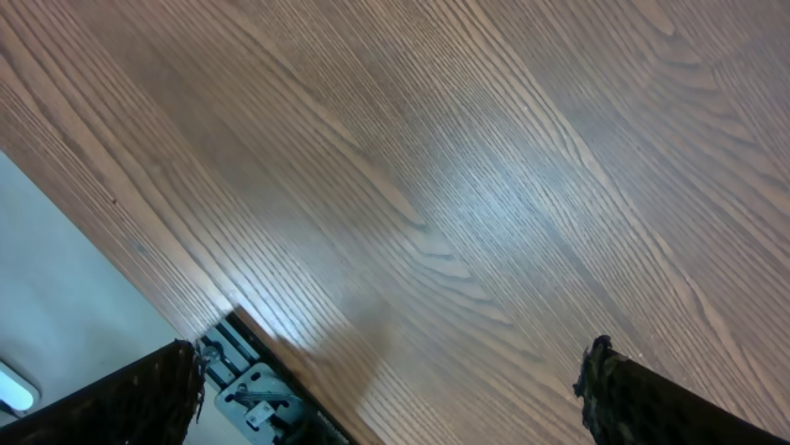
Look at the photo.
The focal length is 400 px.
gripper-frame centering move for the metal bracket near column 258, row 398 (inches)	5.3 left / 9.9 down
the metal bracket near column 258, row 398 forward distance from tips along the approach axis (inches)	8.0
